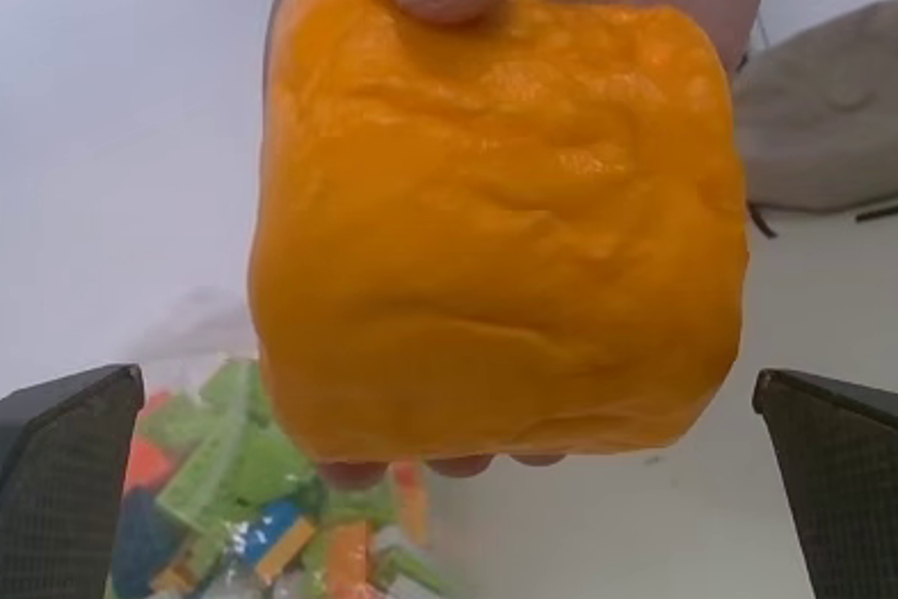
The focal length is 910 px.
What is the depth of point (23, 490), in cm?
7.2
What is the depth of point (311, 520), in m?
0.395
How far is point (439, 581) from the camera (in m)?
0.398
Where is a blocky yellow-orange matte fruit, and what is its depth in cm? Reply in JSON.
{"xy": [501, 250], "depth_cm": 9.3}
